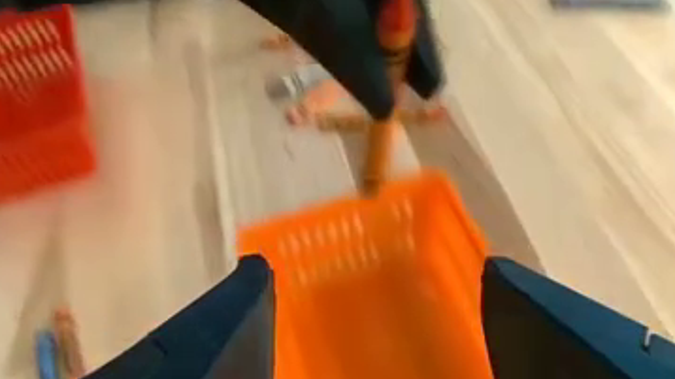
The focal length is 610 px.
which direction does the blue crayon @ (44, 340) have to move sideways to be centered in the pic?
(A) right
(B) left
A
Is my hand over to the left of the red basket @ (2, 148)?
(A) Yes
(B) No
B
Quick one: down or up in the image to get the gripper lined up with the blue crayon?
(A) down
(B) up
A
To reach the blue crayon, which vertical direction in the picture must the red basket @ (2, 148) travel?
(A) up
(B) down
B
